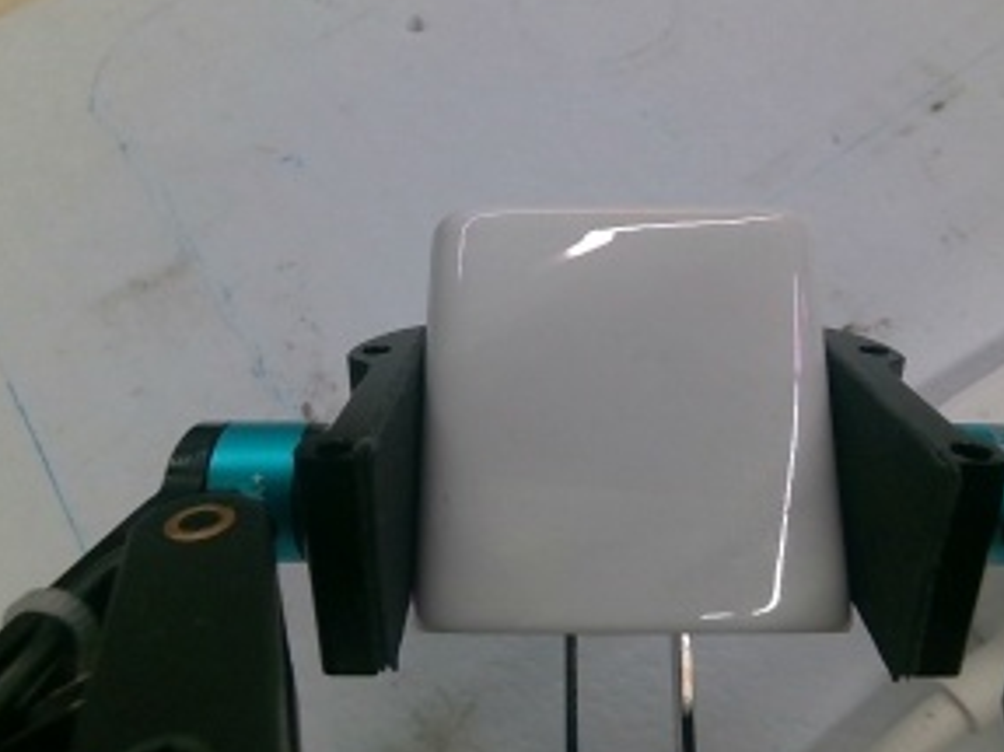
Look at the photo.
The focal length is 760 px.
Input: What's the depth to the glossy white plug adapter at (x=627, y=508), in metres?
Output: The estimated depth of the glossy white plug adapter at (x=627, y=508) from the camera is 0.074 m.
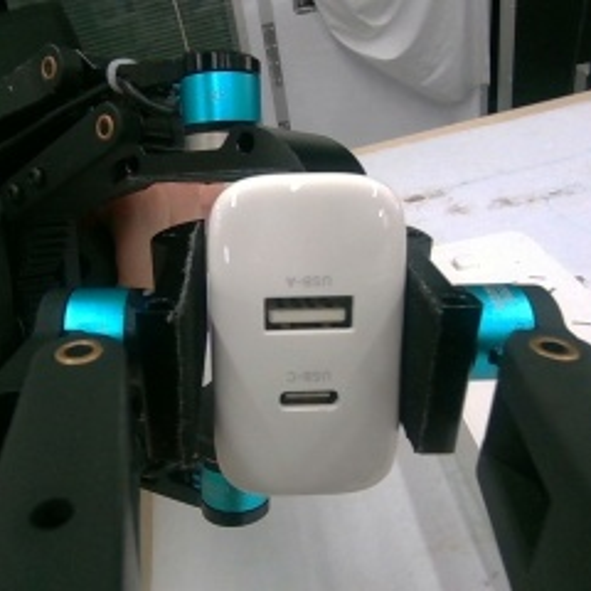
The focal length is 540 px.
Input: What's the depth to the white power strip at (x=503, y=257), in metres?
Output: The estimated depth of the white power strip at (x=503, y=257) from the camera is 0.299 m.
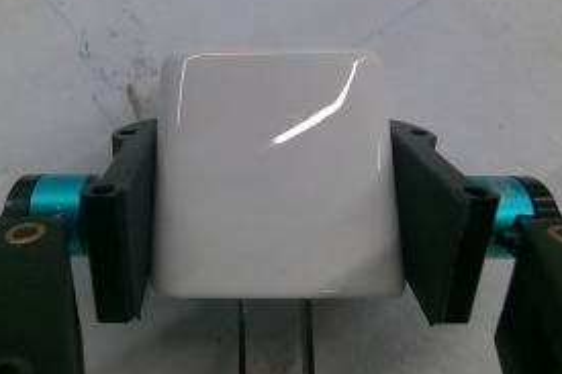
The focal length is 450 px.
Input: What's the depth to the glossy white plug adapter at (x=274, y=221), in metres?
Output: The estimated depth of the glossy white plug adapter at (x=274, y=221) from the camera is 0.074 m.
